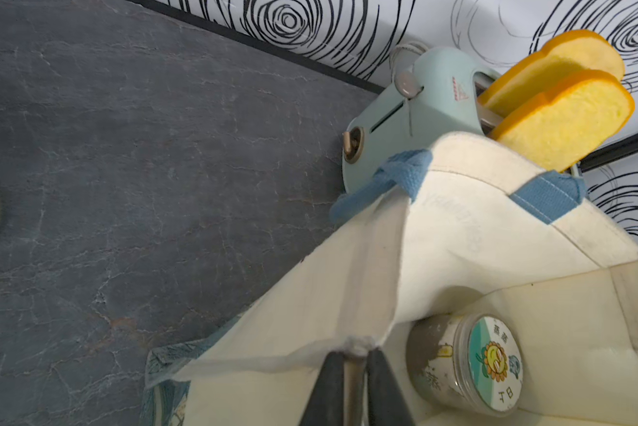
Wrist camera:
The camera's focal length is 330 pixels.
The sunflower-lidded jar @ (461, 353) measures 11 cm across.
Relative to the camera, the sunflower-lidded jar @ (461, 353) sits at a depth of 30 cm.
